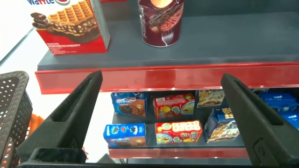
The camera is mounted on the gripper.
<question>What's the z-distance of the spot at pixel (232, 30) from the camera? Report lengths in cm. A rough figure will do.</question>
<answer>Somewhere near 27 centimetres.</answer>
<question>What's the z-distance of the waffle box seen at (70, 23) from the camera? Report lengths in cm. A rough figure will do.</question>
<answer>Somewhere near 22 centimetres.</answer>
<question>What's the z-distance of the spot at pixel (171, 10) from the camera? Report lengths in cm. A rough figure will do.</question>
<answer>Somewhere near 21 centimetres.</answer>
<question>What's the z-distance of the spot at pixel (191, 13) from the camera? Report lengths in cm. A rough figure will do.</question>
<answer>Somewhere near 32 centimetres.</answer>
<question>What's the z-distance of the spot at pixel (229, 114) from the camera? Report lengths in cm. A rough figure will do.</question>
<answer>Somewhere near 44 centimetres.</answer>
